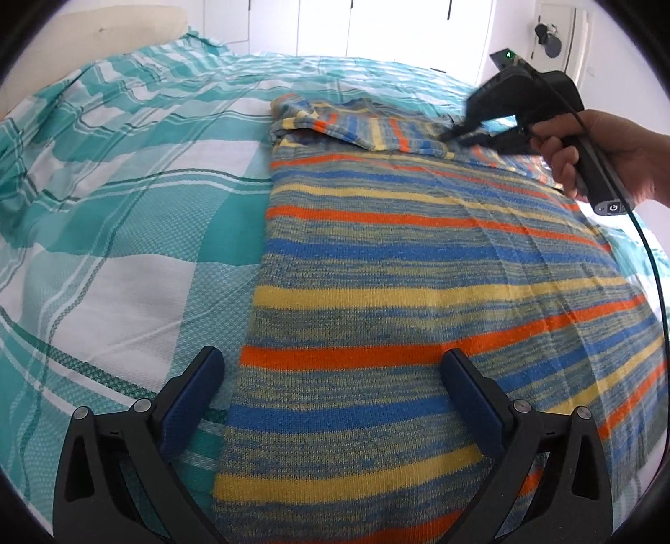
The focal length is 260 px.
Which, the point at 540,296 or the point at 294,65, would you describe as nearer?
the point at 540,296

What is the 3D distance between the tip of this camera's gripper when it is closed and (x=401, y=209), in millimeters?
93

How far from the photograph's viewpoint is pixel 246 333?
0.319 ft

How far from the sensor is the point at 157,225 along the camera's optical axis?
0.139 metres

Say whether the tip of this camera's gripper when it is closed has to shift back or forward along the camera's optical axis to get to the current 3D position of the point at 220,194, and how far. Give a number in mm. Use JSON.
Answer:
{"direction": "forward", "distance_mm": 33}

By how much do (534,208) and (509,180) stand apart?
53 mm

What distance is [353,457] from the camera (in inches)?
2.70

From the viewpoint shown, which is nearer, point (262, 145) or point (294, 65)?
point (262, 145)

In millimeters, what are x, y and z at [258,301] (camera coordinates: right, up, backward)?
(-31, -10, -105)

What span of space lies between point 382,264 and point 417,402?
0.067 meters

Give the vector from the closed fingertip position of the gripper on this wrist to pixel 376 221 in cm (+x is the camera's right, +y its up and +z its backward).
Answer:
(2.6, 6.7, -1.7)

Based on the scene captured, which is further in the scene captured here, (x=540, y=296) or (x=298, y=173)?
(x=298, y=173)

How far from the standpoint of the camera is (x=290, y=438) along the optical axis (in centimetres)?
7.2

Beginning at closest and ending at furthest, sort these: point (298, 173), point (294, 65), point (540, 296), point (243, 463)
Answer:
1. point (243, 463)
2. point (540, 296)
3. point (298, 173)
4. point (294, 65)

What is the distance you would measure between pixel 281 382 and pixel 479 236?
5.71 inches

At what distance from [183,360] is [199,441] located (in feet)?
0.108

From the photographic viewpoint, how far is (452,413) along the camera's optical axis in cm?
8.0

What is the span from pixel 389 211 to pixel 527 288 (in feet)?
0.326

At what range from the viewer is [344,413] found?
0.079 meters

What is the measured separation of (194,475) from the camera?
0.059 meters

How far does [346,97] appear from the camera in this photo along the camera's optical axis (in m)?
0.370

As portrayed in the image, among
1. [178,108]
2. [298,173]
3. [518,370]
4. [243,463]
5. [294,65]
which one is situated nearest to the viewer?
[243,463]

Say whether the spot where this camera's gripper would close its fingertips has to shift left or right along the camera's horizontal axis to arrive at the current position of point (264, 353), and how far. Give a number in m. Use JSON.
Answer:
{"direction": "left", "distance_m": 0.025}

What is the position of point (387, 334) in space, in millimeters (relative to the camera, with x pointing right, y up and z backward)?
(22, -23, -100)

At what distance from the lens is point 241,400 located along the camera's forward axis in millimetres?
78

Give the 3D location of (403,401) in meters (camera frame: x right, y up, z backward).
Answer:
(0.026, -0.045, -0.083)

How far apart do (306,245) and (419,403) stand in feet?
0.294
